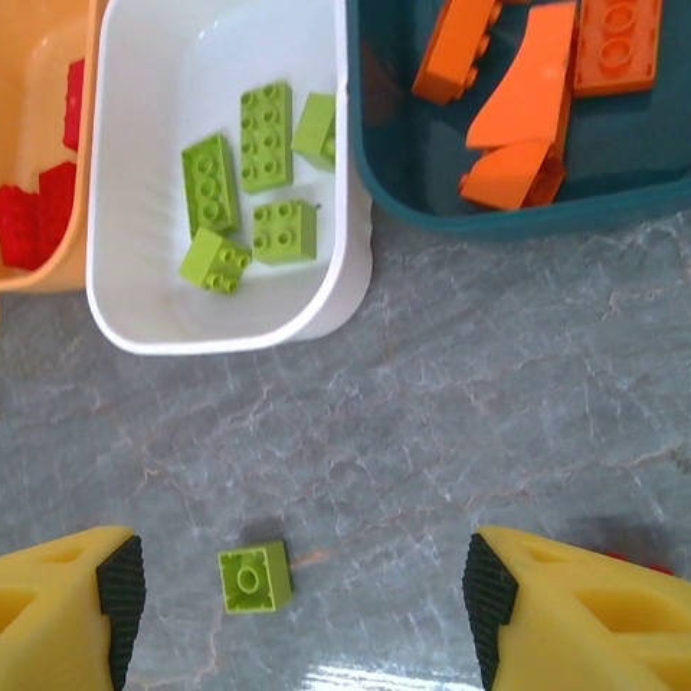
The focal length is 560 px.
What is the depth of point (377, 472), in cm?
29.5
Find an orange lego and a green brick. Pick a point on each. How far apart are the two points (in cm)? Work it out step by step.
Orange lego: at (517, 176), depth ≈ 24.2 cm
Green brick: at (255, 572), depth ≈ 29.9 cm
Offset across the image ≈ 22.7 cm
Depth offset = 29.9 − 24.2 = 5.7 cm
Distance = √(offset across the image² + depth offset²) = √(22.7² + 5.7²) = 23.4 cm
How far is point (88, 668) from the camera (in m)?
0.07
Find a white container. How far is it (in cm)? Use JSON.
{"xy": [182, 61], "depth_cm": 38.1}
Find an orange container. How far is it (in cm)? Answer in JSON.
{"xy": [12, 49], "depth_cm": 45.0}
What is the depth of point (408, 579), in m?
0.28
